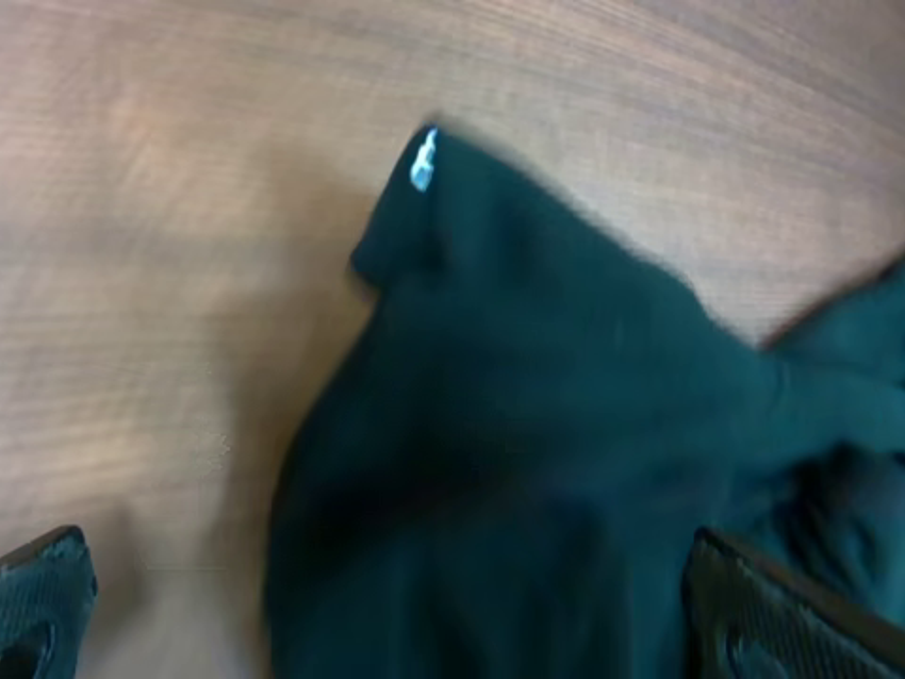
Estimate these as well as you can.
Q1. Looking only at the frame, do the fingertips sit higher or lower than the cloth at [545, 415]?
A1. lower

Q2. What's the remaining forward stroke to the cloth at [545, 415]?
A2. 4.6 cm

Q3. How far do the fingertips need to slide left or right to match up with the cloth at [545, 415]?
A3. right by 3.5 cm

